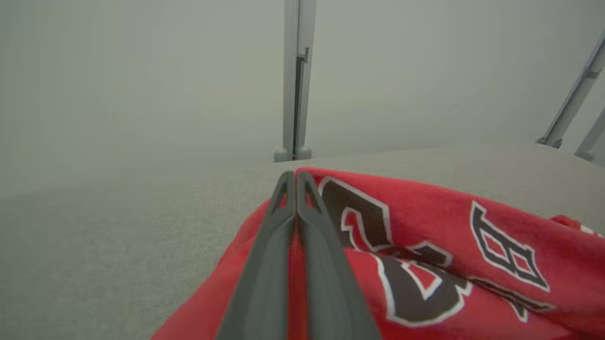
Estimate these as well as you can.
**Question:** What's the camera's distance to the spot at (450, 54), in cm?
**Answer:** about 61.9 cm

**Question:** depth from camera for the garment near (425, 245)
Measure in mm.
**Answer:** about 113 mm

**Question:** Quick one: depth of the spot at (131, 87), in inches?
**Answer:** about 18.9 in

